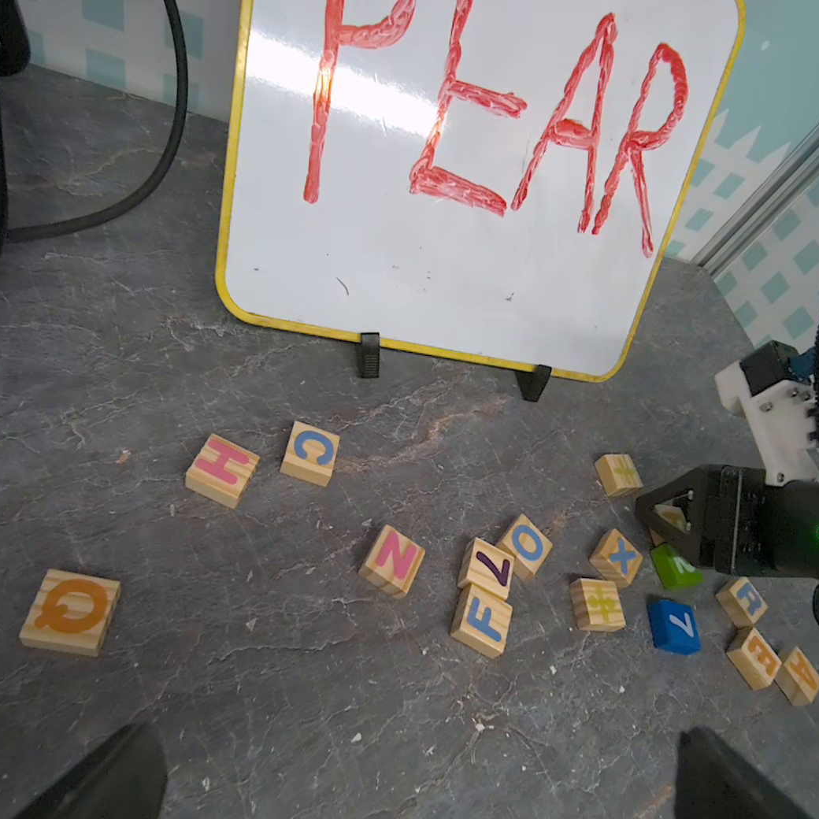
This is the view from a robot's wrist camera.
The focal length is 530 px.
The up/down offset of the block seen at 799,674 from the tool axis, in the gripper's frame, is 23.2cm down.
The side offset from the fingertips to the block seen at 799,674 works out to 29.5cm to the right.
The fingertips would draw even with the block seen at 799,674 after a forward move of 22.7cm.
